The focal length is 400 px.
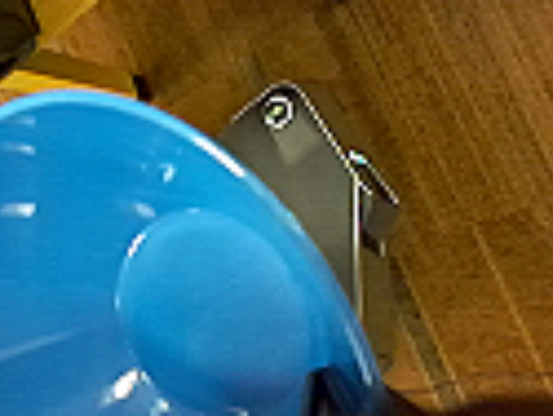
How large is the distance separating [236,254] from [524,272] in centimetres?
87.9

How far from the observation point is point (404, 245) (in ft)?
3.11

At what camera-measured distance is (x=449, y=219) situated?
89.6 cm

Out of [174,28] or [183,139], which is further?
[174,28]

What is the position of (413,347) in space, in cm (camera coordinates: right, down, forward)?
(33.3, 33.9, 96.8)

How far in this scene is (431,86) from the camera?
87.5 cm

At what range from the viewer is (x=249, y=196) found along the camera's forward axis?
130mm

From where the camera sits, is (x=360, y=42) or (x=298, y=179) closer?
(x=298, y=179)

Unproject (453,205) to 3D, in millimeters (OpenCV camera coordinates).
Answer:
(394, -5, 889)

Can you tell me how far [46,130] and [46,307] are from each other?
3.49 inches

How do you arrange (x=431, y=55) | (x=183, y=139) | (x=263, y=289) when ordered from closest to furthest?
(x=183, y=139) → (x=263, y=289) → (x=431, y=55)

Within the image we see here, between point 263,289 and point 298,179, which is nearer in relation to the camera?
point 263,289

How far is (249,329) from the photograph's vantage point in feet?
0.53

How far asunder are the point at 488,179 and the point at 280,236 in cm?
85.9

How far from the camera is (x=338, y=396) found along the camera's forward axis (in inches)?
3.90

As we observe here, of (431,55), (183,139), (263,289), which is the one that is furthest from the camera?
(431,55)

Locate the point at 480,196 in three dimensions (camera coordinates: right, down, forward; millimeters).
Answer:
(441, -24, 864)

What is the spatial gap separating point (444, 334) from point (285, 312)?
0.91 metres

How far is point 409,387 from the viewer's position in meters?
0.98

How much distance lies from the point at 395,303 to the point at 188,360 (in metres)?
0.87

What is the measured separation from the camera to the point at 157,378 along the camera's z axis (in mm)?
191

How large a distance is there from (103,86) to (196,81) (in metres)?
0.24

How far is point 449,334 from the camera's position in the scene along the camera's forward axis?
0.93 meters
